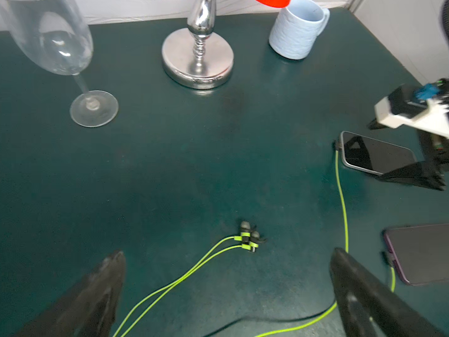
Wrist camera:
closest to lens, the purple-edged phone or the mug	The purple-edged phone
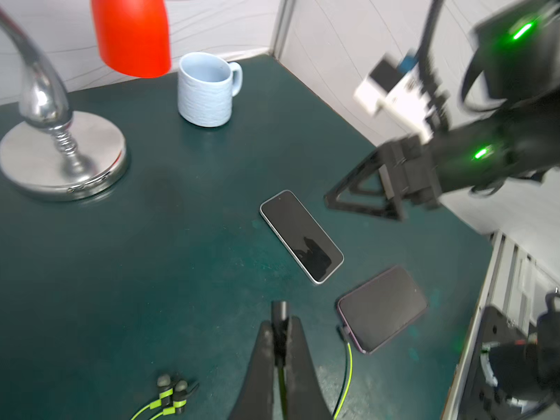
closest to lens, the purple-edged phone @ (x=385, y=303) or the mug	The purple-edged phone
